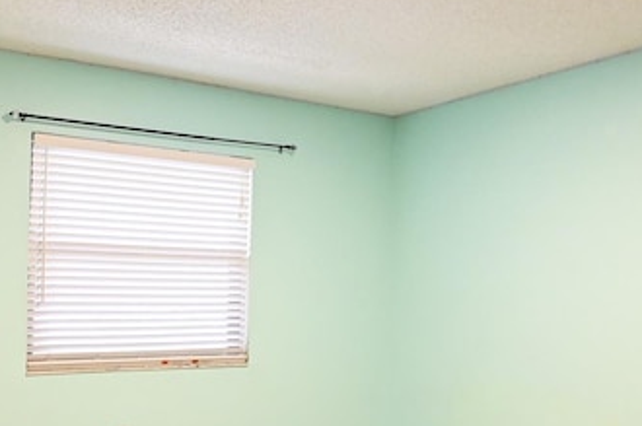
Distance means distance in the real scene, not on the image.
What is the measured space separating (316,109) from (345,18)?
1.43 meters

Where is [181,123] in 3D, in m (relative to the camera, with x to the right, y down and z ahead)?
(-0.78, -0.50, 3.85)

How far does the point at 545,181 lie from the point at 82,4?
8.08 ft

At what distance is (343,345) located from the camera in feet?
14.5

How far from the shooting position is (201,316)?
3.88 meters

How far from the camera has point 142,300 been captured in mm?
3668

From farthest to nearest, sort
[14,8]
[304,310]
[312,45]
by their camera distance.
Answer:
[304,310] → [312,45] → [14,8]

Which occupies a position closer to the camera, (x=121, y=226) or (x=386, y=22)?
(x=386, y=22)

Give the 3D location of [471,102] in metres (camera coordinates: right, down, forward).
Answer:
(0.88, -0.65, 4.28)

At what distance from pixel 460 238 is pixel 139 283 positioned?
1.92m

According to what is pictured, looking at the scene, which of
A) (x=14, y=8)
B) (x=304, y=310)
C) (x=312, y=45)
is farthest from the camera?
(x=304, y=310)

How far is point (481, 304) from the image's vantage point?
408 cm

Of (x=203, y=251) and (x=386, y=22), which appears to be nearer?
(x=386, y=22)

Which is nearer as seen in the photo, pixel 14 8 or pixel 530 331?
pixel 14 8

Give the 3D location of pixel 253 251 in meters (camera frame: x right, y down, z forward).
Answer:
(-0.40, 0.23, 4.08)

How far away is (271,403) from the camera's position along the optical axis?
407cm

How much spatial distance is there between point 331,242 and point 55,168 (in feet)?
5.83

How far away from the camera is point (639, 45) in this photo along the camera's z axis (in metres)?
3.39

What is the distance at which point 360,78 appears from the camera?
390 centimetres

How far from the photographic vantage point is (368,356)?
4.52 m

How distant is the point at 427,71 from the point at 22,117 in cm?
208

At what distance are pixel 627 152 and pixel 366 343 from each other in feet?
6.30

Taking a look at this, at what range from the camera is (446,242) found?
4.34 m
